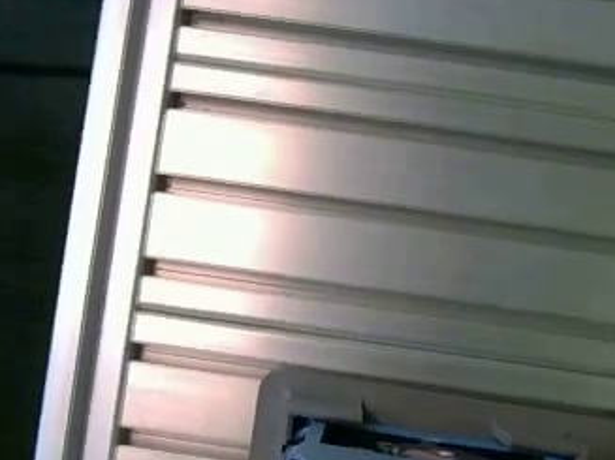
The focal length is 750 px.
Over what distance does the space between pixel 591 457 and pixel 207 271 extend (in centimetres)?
19.6

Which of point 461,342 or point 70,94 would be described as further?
point 70,94

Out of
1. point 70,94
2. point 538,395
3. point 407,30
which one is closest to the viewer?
point 538,395

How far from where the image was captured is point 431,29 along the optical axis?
356mm

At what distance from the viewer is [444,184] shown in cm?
34.7

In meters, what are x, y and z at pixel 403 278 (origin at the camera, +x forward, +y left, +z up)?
(0.344, -0.045, -0.023)

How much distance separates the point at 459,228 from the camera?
0.345m

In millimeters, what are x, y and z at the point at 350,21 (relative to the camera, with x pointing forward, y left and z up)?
(359, -21, 97)

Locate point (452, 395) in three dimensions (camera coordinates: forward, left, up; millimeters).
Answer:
(332, -66, -76)

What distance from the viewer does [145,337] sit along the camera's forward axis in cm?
34.9

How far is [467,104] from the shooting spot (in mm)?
351

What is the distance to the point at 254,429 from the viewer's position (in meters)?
0.334

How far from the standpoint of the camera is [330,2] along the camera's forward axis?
1.183 ft

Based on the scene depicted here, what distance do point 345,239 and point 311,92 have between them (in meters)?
0.071

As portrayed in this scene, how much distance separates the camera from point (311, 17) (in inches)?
14.20

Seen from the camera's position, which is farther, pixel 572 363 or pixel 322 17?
pixel 322 17

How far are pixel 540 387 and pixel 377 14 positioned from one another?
191 millimetres

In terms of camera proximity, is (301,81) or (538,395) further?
(301,81)

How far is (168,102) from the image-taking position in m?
0.364

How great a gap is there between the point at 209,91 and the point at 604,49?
18.6 cm

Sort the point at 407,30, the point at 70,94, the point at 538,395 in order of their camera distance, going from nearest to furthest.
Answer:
1. the point at 538,395
2. the point at 407,30
3. the point at 70,94

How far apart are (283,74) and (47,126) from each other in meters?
0.941

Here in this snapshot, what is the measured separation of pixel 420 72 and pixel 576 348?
148 mm
